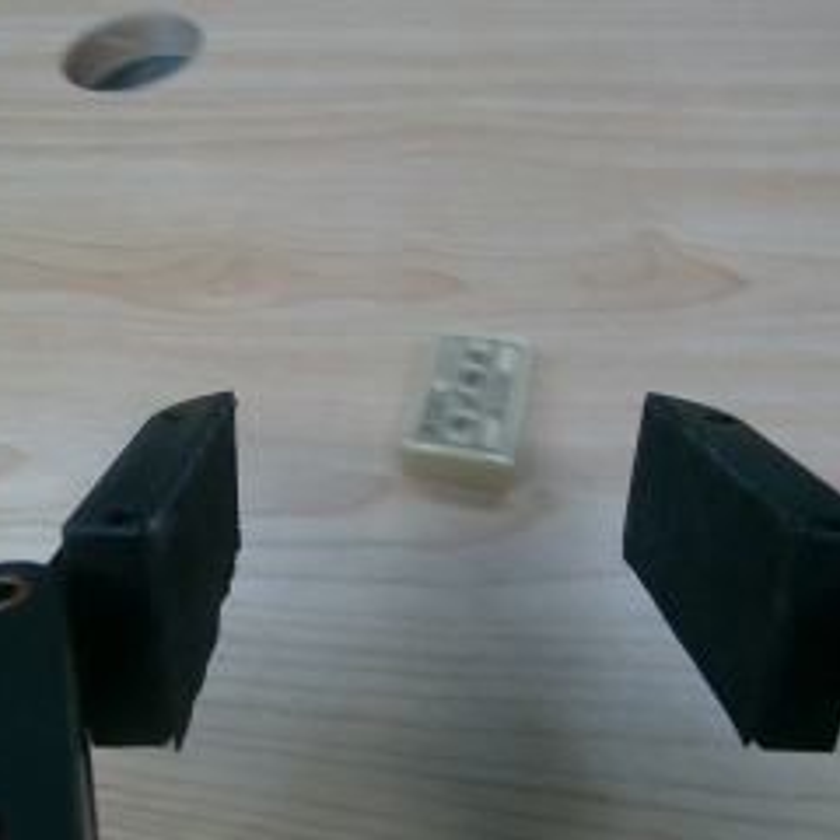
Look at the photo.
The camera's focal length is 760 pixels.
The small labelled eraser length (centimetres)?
Approximately 3.3 cm
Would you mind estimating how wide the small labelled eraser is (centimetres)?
Approximately 2.1 cm
